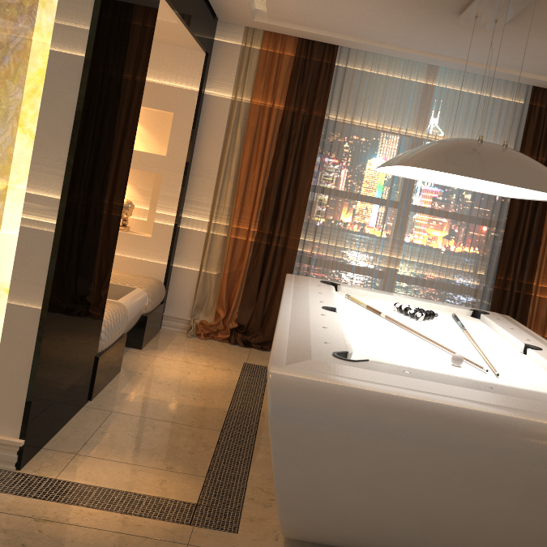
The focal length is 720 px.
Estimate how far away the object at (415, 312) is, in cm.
446.5
